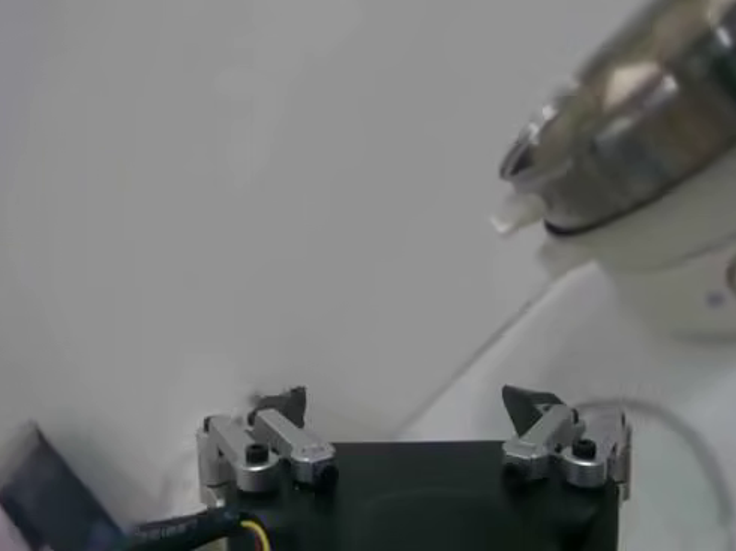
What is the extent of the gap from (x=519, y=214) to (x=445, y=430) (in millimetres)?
371

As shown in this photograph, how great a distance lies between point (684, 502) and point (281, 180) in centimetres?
62.4

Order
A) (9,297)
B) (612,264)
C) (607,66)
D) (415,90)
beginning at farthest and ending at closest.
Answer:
(9,297) > (415,90) > (607,66) > (612,264)

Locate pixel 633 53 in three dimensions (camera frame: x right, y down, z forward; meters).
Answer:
(0.280, -0.234, 0.510)

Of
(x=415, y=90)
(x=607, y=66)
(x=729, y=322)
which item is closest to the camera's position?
(x=729, y=322)

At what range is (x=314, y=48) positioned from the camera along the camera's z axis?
713 mm

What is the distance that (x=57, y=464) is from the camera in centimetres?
82.5

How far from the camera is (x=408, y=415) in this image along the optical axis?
2.648ft

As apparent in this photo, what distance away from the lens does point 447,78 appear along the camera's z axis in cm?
71.0

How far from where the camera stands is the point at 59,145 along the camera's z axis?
0.758 metres

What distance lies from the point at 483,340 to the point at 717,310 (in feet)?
1.417

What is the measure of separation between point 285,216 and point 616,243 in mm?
501

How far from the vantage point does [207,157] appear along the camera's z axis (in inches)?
29.53

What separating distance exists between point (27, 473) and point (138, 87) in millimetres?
664

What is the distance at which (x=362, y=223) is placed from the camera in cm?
75.6

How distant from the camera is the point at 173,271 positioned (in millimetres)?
787

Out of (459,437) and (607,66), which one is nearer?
(607,66)

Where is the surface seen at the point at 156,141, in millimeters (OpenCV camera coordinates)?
(-319, -202, 750)

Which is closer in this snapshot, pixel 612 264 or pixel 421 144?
pixel 612 264

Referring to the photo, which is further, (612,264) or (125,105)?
(125,105)

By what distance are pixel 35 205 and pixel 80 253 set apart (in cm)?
9.9

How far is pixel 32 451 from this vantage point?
2.729 ft

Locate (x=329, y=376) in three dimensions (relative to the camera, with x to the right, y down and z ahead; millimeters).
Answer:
(-63, 165, 803)
